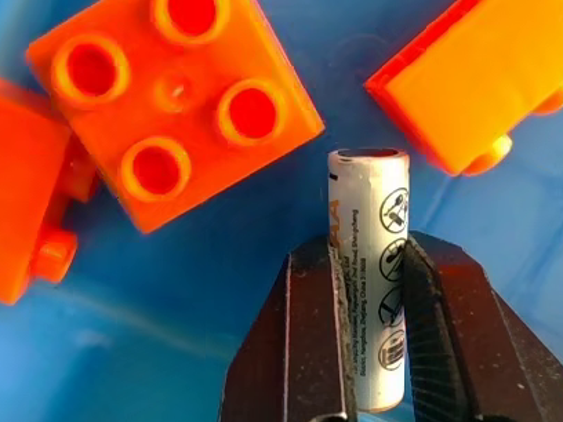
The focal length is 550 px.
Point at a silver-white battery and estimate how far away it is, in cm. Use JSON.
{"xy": [369, 199], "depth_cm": 9.2}
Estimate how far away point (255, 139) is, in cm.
8.3
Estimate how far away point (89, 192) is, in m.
0.094
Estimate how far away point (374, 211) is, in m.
0.090
